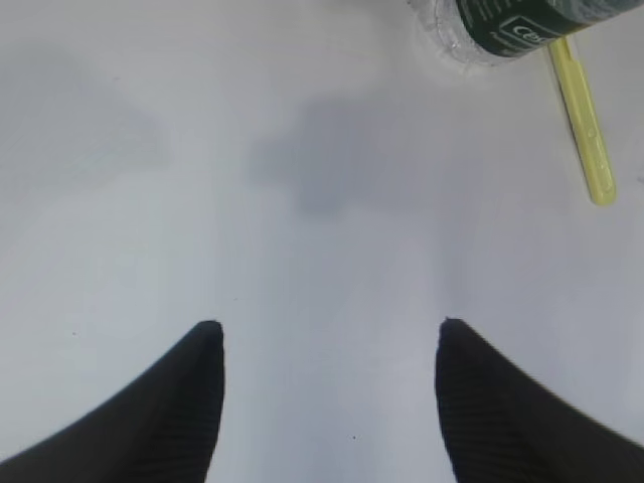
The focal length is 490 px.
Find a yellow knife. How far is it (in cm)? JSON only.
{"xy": [583, 121], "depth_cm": 29.0}
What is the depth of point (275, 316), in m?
0.258
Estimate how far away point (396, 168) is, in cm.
27.1
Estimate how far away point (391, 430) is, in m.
0.277
